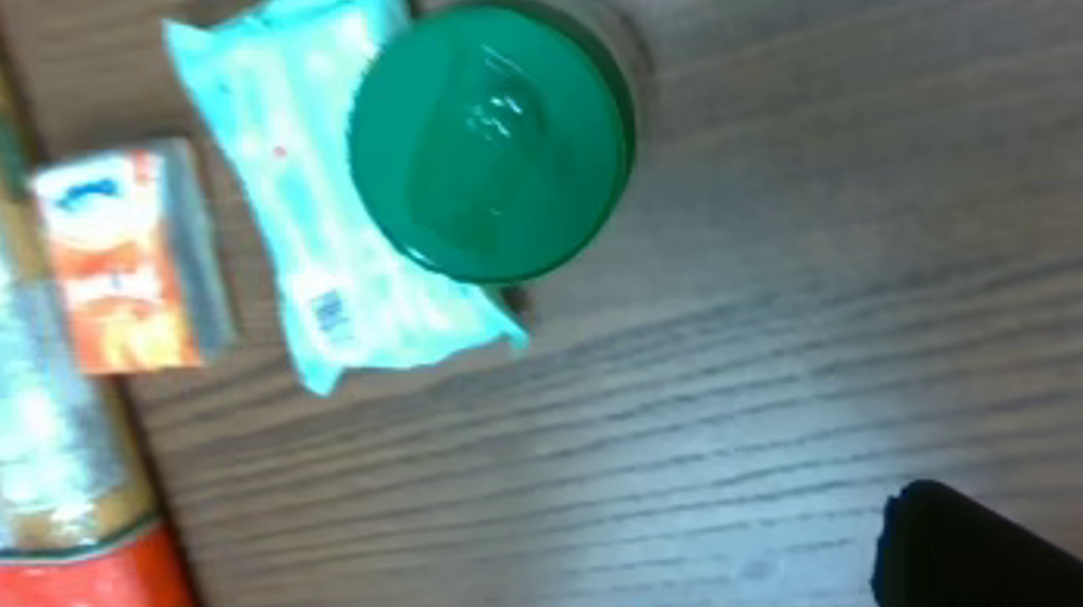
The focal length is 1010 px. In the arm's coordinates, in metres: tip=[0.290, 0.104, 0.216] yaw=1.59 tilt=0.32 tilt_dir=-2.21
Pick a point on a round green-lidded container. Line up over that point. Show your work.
Round green-lidded container: pixel (493, 104)
Where the gripper would land: (589, 172)
Offset right in the image: about -0.023 m
Offset up in the image: about 0.014 m
Image right, in the arm's axes = (cos(yaw), sin(yaw)) = (cos(1.59), sin(1.59)) = (-0.019, 1.000)
Image up, in the arm's axes = (-sin(yaw), cos(yaw)) = (-1.000, -0.019)
Move = offset right * image right + offset up * image up = -0.023 * (-0.019, 1.000) + 0.014 * (-1.000, -0.019) = (-0.014, -0.023) m
Goal = tip + move = (0.290, 0.104) + (-0.014, -0.023) = (0.276, 0.081) m
Length of the move = sqrt((-0.014)^2 + (-0.023)^2) = 0.027 m
Lined up to begin with (within 0.02 m)? 0.027 >= 0.02, so no
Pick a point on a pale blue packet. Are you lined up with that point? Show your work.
Pale blue packet: pixel (378, 315)
Where the gripper would land: (589, 172)
Offset right in the image: about -0.071 m
Offset up in the image: about -0.068 m
Image right, in the arm's axes = (cos(yaw), sin(yaw)) = (cos(1.59), sin(1.59)) = (-0.019, 1.000)
Image up, in the arm's axes = (-sin(yaw), cos(yaw)) = (-1.000, -0.019)
Move = offset right * image right + offset up * image up = -0.071 * (-0.019, 1.000) + (-0.068) * (-1.000, -0.019) = (0.069, -0.070) m
Goal = tip + move = (0.290, 0.104) + (0.069, -0.070) = (0.359, 0.034) m
Length of the move = sqrt(0.069^2 + (-0.070)^2) = 0.098 m
Lined up (within 0.02 m)? 0.098 >= 0.02, so no
